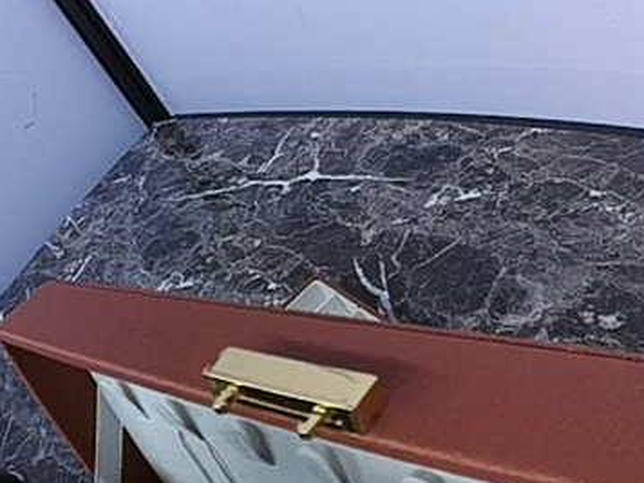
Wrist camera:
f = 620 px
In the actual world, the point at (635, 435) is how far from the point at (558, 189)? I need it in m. 0.375
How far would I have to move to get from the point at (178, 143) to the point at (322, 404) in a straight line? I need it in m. 0.692
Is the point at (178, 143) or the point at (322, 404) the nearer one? point at (322, 404)
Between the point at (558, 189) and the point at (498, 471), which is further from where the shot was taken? point at (558, 189)
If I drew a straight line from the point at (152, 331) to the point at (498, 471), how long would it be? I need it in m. 0.087
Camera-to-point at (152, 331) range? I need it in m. 0.137
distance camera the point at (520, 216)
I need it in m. 0.421
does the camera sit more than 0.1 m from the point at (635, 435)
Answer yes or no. No
